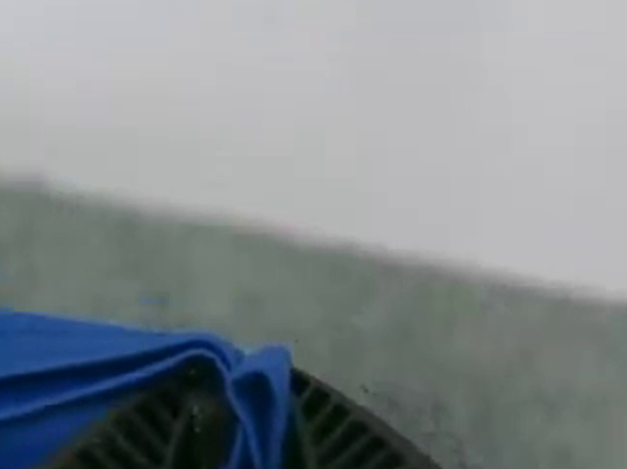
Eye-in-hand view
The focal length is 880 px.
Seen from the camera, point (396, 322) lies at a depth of 16 inches.
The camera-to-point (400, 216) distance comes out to 16 inches.
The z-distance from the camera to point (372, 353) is 15 inches.
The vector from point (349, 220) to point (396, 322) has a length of 2 inches.
